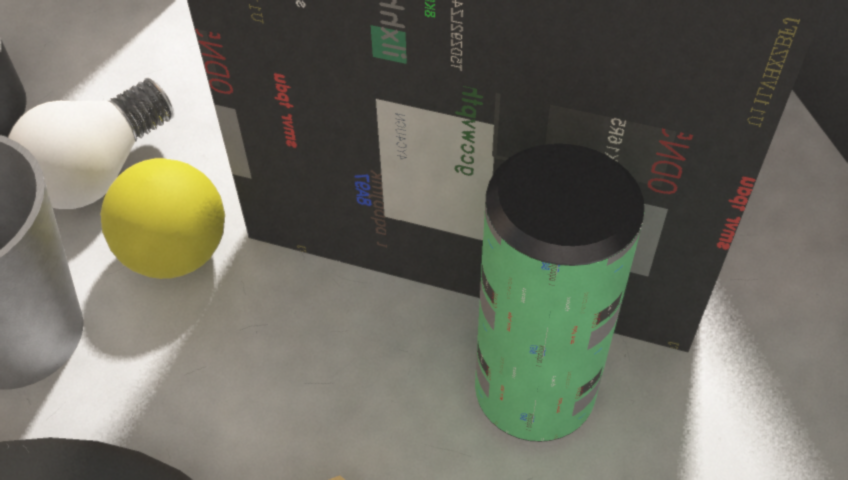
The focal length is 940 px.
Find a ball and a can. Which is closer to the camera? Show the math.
Ball: at (162, 218), depth ≈ 41.8 cm
Can: at (552, 285), depth ≈ 31.0 cm
Compare the depths: 31.0 < 41.8
Closer: can
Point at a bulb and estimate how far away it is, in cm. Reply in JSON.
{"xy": [89, 139], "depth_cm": 45.6}
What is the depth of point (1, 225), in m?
0.425
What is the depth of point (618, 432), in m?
0.406
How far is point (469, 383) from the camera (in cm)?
42.1
